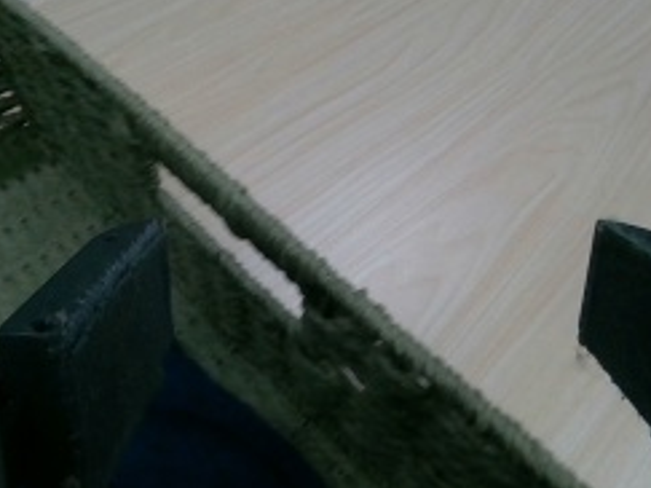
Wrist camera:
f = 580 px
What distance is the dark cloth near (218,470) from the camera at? Around 20.4 cm.
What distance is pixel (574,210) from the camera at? Around 33.3 cm.
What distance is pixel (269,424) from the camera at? Around 22.1 cm.
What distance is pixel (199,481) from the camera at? Around 20.1 cm.
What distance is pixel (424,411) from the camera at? Around 15.7 cm.
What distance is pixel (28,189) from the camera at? Around 30.7 cm.
